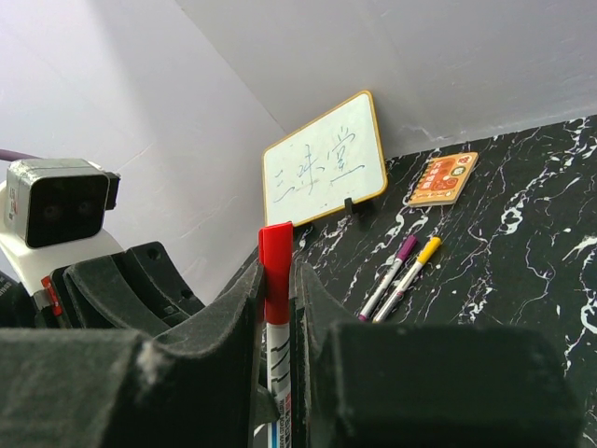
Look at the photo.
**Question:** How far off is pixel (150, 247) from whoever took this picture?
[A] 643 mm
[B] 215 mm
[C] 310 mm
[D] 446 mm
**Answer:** B

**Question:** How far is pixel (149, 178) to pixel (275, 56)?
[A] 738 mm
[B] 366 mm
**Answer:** B

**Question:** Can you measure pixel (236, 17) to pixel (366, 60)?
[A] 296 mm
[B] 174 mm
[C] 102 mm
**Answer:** A

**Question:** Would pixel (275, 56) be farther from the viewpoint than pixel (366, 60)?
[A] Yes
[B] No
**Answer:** A

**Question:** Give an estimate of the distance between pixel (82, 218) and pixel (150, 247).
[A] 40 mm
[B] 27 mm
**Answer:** A

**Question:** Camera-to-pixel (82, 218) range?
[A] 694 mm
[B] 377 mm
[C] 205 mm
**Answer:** C

